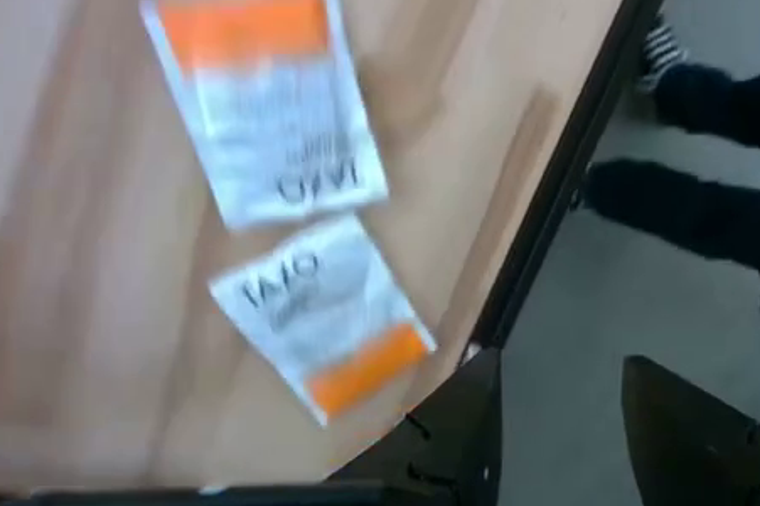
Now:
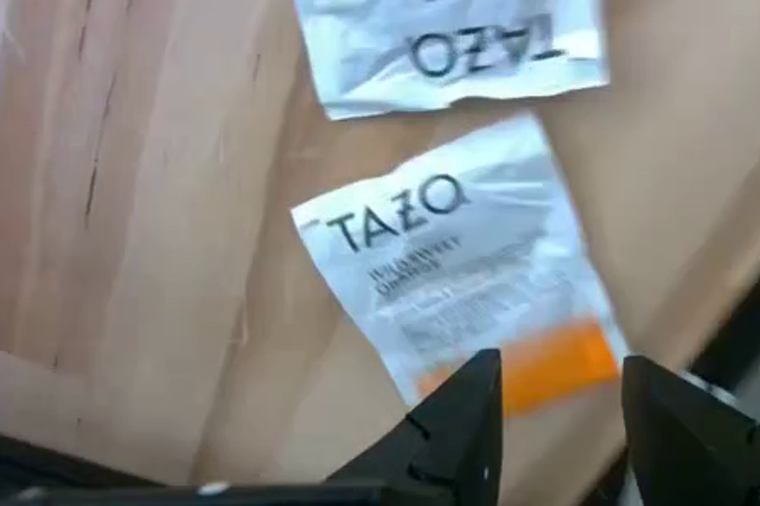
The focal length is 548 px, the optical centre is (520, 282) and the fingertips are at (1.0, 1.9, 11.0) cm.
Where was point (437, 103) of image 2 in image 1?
[297, 215]
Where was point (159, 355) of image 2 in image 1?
[112, 400]
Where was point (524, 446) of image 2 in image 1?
[374, 419]
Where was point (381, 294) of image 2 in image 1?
[274, 328]
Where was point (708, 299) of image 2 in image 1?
[474, 298]
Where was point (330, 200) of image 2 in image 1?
[235, 276]
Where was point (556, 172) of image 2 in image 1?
[371, 242]
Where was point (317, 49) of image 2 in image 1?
[222, 197]
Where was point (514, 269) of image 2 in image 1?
[355, 300]
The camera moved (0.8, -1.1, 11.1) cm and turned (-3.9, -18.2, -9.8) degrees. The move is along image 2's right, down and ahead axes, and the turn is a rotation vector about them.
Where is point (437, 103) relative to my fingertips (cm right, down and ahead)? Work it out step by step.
Match in image 1: (297, 215)
Lens distortion: small
Corrected for the turn = (297, 215) rotated by (3.9, 18.2, 9.8) degrees = (497, 162)
Parallax in x = 497 - 437 = 60 px
Pixels from centre = 497 - 520 = -23 px
Depth = (focal length * move right - pixels from centre * move ahead) / parallax = (548 * 0.8 - (-23) * 11.1) / 60 = (438.4 - (-255.3)) / 60 = 693.7 / 60 = 11.6 cm
Right of the camera = (x - centre x) * depth / focal length = (437 - 520) * 11.6 / 548 = -1.8 cm
Down from the camera = (y - centre y) * depth / focal length = (103 - 282) * 11.6 / 548 = -3.8 cm
Offset = (right, down, depth) - fingertips = (-1.8, -3.8, 11.6) - (1.0, 1.9, 11.0) = (-2.8, -5.7, 0.6) cm
Would closing now pinch that exact spot? no
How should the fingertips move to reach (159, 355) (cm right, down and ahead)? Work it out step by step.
Match in image 1: (112, 400)
Lens distortion: small
Corrected for the turn = (112, 400) rotated by (3.9, 18.2, 9.8) degrees = (330, 300)
Parallax in x = 330 - 159 = 171 px
Pixels from centre = 330 - 520 = -190 px
Depth = (focal length * move right - pixels from centre * move ahead) / parallax = (548 * 0.8 - (-190) * 11.1) / 171 = (438.4 - (-2109)) / 171 = 2547.4 / 171 = 14.9 cm
Right of the camera = (x - centre x) * depth / focal length = (159 - 520) * 14.9 / 548 = -9.8 cm
Down from the camera = (y - centre y) * depth / focal length = (355 - 282) * 14.9 / 548 = 2.0 cm
Offset = (right, down, depth) - fingertips = (-9.8, 2.0, 14.9) - (1.0, 1.9, 11.0) = (-10.8, 0.1, 3.9) cm
Would closing now pinch that exact spot? no
